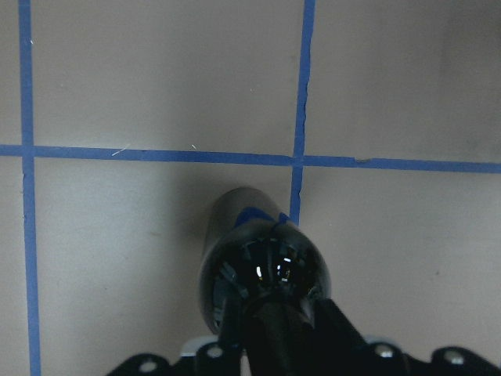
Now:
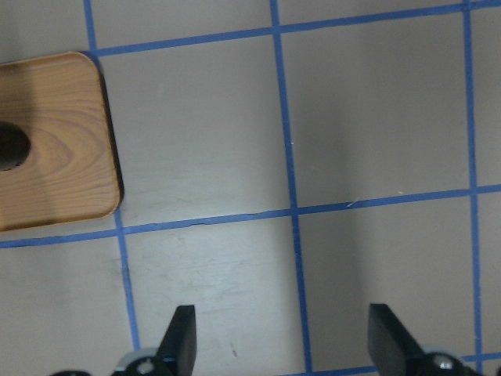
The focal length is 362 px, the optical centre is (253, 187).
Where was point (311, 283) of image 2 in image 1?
[49, 263]
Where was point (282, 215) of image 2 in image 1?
[7, 154]
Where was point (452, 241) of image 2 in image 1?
hidden
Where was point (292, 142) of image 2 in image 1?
[32, 42]
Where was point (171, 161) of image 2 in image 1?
out of view
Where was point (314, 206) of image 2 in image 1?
[60, 148]
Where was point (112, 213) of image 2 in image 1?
out of view
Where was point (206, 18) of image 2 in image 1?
out of view
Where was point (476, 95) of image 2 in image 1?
[318, 20]
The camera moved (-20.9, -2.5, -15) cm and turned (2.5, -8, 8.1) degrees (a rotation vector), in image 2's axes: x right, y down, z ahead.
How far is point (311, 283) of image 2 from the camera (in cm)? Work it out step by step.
Match in image 1: (49, 263)
Lens distortion: small
With the camera's turn undone = (49, 263) rotated by (-2.5, 8, -8.1) degrees = (122, 298)
Parallax in x = 122 - 311 = -189 px
Pixels from centre = 122 - 253 = -131 px
Depth = (focal length · move right - pixels from centre · move ahead) / parallax = (362 · (-20.9) - (-131) · (-15)) / (-189) = (-7565.8 - 1965) / (-189) = -9530.8 / (-189) = 50.4 cm
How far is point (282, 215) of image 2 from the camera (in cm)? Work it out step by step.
Match in image 1: (7, 154)
Lens distortion: small
With the camera's turn undone = (7, 154) rotated by (-2.5, 8, -8.1) degrees = (74, 201)
Parallax in x = 74 - 282 = -208 px
Pixels from centre = 74 - 253 = -179 px
Depth = (focal length · move right - pixels from centre · move ahead) / parallax = (362 · (-20.9) - (-179) · (-15)) / (-208) = (-7565.8 - 2685) / (-208) = -10250.8 / (-208) = 49.3 cm
